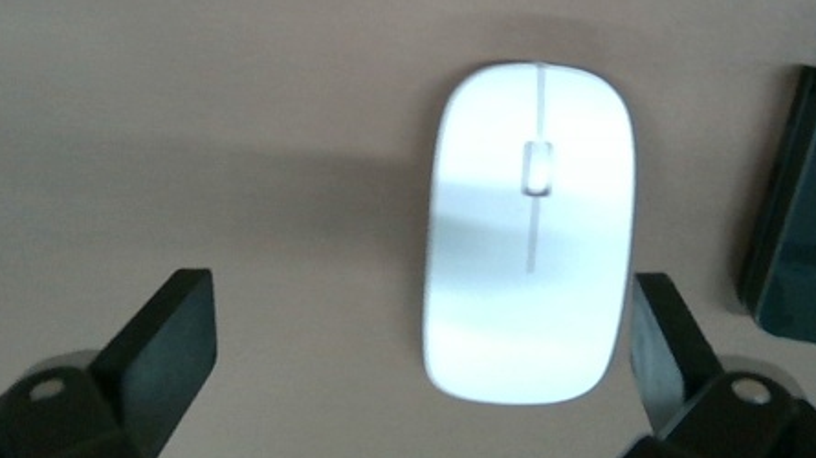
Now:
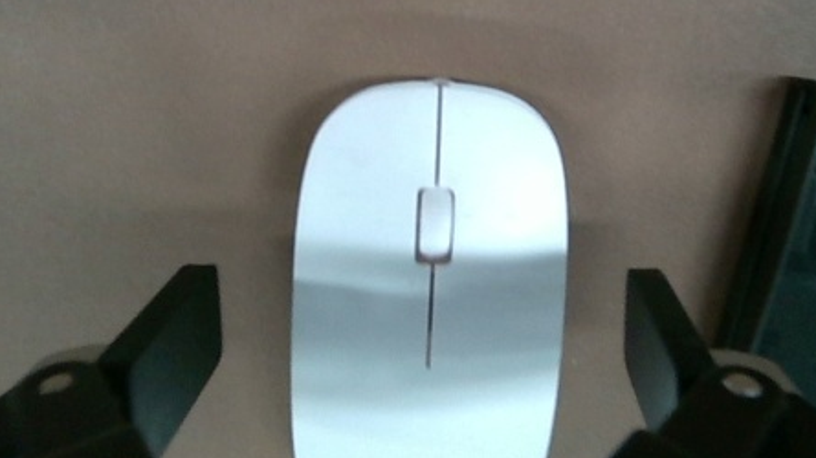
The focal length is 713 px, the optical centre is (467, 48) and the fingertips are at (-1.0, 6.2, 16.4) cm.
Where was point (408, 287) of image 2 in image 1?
[515, 216]
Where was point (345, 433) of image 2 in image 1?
[466, 330]
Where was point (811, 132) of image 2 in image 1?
out of view
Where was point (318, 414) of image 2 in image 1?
[447, 316]
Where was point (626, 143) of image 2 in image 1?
[676, 113]
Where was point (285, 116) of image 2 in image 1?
[422, 90]
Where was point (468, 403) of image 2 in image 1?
[557, 308]
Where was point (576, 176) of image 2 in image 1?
[639, 137]
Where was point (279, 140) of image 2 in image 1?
[419, 107]
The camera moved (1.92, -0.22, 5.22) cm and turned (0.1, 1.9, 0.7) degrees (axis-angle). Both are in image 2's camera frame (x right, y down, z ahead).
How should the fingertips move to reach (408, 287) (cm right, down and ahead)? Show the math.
In image 1: (515, 216)
Lens distortion: small
Corrected for the turn = (515, 216) rotated by (-0.1, -1.9, -0.7) degrees = (493, 217)
Shift in x = 493 - 408 = 85 px
Pixels from centre = 493 - 467 = 26 px
Depth = (focal length × move right - pixels from centre × move ahead) / shift = (713 × 1.92 - 26 × 5.22) / 85 = (1368.96 - 135.72) / 85 = 1233.24 / 85 = 14.5 cm
Right of the camera = (x - centre x) × depth / focal length = (408 - 467) × 14.5 / 713 = -1.2 cm
Down from the camera = (y - centre y) × depth / focal length = (287 - 48) × 14.5 / 713 = 4.9 cm
Offset = (right, down, depth) - fingertips = (-1.2, 4.9, 14.5) - (-1.0, 6.2, 16.4) = (-0.2, -1.3, -1.9) cm
Would closing now pinch that exact spot? maybe
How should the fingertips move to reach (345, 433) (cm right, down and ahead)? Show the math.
In image 1: (466, 330)
Lens distortion: small
Corrected for the turn = (466, 330) rotated by (-0.1, -1.9, -0.7) degrees = (446, 332)
Shift in x = 446 - 345 = 101 px
Pixels from centre = 446 - 467 = -21 px
Depth = (focal length × move right - pixels from centre × move ahead) / shift = (713 × 1.92 - (-21) × 5.22) / 101 = (1368.96 - (-109.62)) / 101 = 1478.58 / 101 = 14.6 cm
Right of the camera = (x - centre x) × depth / focal length = (345 - 467) × 14.6 / 713 = -2.5 cm
Down from the camera = (y - centre y) × depth / focal length = (433 - 48) × 14.6 / 713 = 7.9 cm
Offset = (right, down, depth) - fingertips = (-2.5, 7.9, 14.6) - (-1.0, 6.2, 16.4) = (-1.5, 1.7, -1.8) cm
Would closing now pinch that exact spot? maybe
